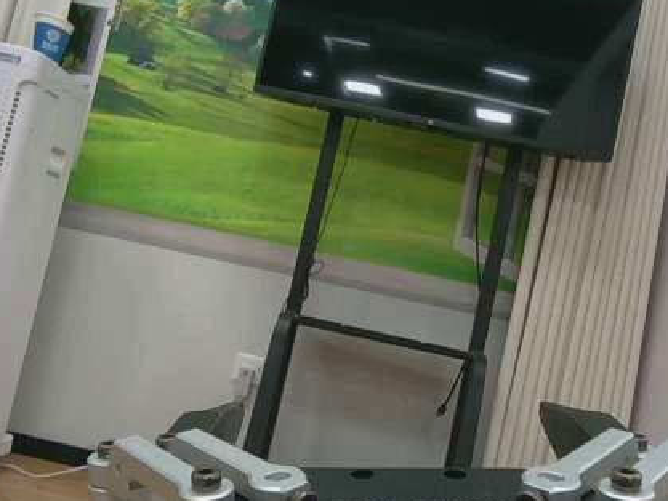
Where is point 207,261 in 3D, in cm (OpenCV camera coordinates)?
(-36.8, 3.3, 185.7)

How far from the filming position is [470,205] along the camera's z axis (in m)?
1.832

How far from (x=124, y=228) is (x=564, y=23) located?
135.1 cm

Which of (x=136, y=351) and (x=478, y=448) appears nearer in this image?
(x=478, y=448)

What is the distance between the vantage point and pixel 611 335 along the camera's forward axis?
5.373 ft

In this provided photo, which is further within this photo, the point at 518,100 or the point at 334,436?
the point at 334,436

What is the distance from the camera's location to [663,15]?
1721 mm

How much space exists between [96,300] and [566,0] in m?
1.545

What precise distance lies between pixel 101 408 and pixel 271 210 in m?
0.762

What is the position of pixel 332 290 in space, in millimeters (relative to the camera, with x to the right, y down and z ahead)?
(-2, 117, 1832)

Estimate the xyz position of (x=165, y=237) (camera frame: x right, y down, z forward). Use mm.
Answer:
(-492, -37, 1869)

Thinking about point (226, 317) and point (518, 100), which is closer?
point (518, 100)

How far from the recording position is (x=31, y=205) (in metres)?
1.524

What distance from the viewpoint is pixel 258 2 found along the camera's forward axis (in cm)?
191.4

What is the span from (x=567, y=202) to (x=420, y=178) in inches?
16.65

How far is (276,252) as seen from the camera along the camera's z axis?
1.849 m

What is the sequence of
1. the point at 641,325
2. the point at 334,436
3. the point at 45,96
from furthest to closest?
the point at 334,436, the point at 641,325, the point at 45,96

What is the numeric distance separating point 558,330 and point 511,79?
2.214 feet

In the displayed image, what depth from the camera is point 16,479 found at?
164.1 cm

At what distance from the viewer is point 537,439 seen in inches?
63.37

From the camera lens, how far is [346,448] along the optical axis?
1792 millimetres

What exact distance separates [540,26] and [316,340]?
104.6 cm

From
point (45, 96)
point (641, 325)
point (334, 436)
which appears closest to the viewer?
point (45, 96)
